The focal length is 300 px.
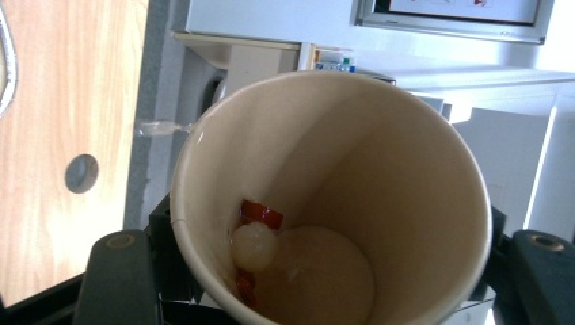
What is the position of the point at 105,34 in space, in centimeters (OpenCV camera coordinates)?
(-22.3, -15.7, 35.9)

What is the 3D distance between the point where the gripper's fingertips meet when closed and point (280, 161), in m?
0.015

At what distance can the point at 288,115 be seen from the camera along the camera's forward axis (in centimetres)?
10.1

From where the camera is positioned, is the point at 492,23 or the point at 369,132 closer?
the point at 369,132

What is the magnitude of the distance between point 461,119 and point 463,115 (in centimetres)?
3.1

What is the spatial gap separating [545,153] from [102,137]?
2776 millimetres

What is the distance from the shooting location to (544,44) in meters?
1.327

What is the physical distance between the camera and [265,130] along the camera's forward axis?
101mm

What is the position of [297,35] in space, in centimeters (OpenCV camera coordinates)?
(5.4, -61.3, 142.2)

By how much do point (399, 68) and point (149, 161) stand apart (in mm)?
1436

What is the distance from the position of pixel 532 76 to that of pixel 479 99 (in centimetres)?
48.3

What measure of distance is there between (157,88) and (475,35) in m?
1.513

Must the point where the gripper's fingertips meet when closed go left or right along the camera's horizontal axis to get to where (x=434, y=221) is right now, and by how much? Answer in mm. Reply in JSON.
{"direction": "right", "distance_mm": 34}

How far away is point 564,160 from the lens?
7.009 feet

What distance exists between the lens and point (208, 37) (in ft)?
4.880

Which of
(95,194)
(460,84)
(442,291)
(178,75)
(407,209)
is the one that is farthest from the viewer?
(460,84)

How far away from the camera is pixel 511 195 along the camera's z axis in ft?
7.116

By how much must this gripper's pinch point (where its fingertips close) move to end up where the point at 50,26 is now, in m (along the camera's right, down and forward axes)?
(-0.244, -0.143, 0.180)

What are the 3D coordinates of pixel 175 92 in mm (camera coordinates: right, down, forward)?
(-610, -383, 1616)

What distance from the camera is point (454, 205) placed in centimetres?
7.7

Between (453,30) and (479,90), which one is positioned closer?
(453,30)

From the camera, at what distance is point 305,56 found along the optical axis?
4.708 ft

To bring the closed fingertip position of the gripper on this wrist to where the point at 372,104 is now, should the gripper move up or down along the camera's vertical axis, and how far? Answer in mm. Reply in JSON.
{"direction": "up", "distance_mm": 25}

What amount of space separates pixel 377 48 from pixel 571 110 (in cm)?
148.6

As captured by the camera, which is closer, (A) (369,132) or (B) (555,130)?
(A) (369,132)

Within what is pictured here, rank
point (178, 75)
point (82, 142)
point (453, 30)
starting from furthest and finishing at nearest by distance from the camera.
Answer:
point (178, 75) > point (453, 30) > point (82, 142)

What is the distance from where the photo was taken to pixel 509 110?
6.767 feet
